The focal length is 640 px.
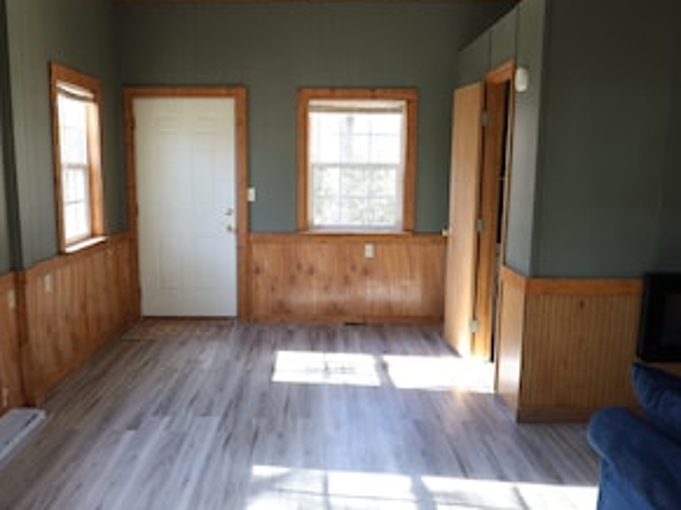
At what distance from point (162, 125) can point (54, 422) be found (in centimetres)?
317

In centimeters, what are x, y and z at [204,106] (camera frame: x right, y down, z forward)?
(-129, -139, 597)

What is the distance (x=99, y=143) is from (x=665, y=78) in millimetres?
4193

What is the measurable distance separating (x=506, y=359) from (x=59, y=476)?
9.14 feet

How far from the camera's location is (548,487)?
10.5 ft

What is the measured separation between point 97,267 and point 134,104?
171 cm

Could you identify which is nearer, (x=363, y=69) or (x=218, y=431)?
(x=218, y=431)

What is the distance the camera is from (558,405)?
3.98 meters

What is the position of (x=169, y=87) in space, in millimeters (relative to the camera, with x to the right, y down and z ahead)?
(-1613, -1555, 5908)

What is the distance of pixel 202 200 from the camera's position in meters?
6.09

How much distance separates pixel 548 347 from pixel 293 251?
2845 millimetres

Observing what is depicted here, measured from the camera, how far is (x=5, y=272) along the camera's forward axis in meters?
3.71

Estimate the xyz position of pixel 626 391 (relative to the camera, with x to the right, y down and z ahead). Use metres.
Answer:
(1.71, 0.83, 4.02)

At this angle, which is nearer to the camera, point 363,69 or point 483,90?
point 483,90

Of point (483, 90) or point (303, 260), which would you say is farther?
point (303, 260)

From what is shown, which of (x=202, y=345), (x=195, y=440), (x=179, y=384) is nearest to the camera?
(x=195, y=440)

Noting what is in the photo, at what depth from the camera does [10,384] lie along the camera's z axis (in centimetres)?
376

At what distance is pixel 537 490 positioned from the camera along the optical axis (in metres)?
3.17

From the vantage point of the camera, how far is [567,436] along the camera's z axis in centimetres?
382

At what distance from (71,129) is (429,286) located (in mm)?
3494

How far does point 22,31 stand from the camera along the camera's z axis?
3.89 m

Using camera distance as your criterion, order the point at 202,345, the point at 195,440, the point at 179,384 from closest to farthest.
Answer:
1. the point at 195,440
2. the point at 179,384
3. the point at 202,345

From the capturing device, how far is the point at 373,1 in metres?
5.90
